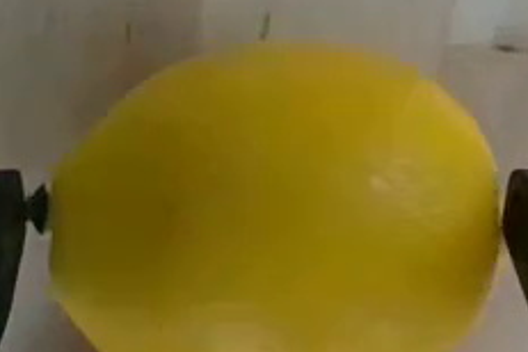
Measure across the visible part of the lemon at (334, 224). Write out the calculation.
Physical size ≈ 5.9 cm
Endpoints: (51, 224), (497, 224)
Size in pixels = 497 - 51 = 446 px
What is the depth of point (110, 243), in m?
0.094
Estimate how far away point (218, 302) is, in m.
0.090
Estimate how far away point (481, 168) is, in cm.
9.8
